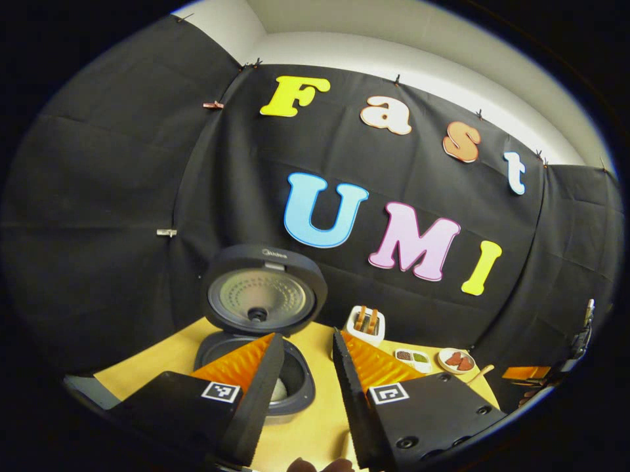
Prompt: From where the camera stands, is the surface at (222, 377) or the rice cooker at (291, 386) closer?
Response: the surface at (222, 377)

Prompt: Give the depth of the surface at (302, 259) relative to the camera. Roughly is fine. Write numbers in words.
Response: thirty-five centimetres

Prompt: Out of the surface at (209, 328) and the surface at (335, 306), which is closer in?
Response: the surface at (209, 328)

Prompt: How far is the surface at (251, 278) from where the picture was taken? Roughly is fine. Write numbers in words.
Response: thirty-five centimetres

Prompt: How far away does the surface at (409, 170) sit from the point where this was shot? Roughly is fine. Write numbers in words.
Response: seventy-seven centimetres

